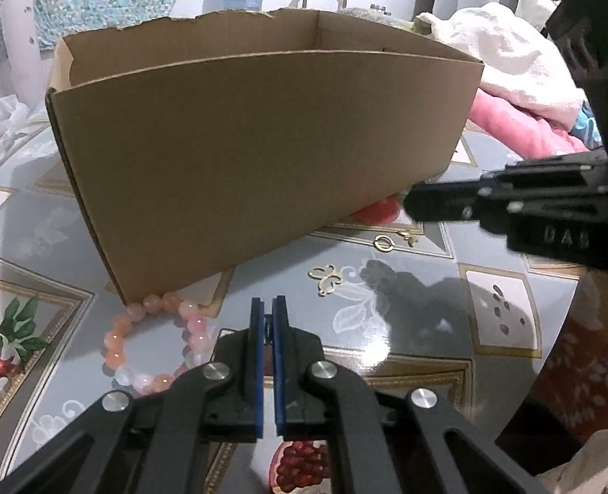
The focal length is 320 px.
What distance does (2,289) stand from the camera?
12.8 centimetres

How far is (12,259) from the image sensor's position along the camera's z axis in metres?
0.145

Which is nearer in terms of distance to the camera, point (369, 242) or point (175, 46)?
point (369, 242)

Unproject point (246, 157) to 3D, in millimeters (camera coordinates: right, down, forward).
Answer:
(-23, -36, 124)

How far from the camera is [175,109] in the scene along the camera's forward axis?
90mm

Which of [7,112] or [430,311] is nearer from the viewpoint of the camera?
[430,311]

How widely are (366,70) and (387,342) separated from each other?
0.130 metres

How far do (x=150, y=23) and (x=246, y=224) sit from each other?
0.225 metres

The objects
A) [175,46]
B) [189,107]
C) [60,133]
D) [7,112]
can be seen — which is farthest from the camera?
[7,112]

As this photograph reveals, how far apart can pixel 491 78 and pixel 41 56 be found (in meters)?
2.089

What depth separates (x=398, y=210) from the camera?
0.749ft

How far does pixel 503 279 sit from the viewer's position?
193 mm

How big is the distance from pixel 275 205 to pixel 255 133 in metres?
0.046

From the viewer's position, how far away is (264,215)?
0.517 ft

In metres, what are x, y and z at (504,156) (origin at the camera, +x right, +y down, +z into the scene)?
(0.239, -0.101, 0.311)

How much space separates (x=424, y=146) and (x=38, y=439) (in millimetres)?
293

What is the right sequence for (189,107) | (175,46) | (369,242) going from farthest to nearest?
1. (175,46)
2. (369,242)
3. (189,107)

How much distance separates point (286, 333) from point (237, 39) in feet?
1.013

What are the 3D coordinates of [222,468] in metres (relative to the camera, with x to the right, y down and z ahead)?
(-0.029, 0.088, 0.102)

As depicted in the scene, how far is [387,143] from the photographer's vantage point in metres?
0.183

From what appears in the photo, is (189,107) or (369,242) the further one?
(369,242)

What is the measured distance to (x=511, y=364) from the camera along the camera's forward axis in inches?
5.85

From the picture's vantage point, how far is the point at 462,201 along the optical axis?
139 millimetres
